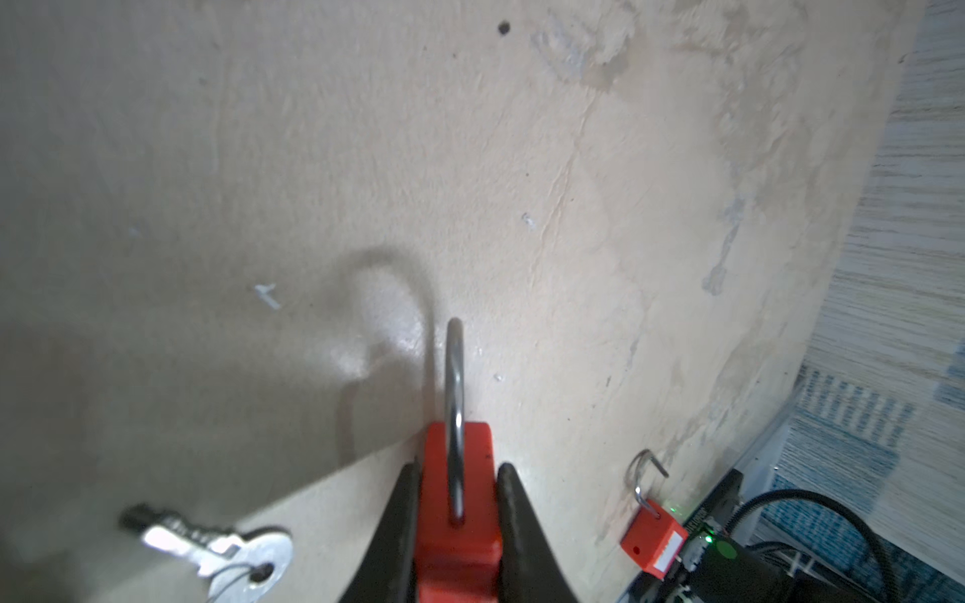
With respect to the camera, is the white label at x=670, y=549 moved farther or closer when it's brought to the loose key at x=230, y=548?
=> closer
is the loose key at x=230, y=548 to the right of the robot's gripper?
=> no
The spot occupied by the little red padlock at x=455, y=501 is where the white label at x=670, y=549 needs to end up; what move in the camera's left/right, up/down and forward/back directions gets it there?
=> left: 15.1cm; up: 13.1cm; back: 17.0cm
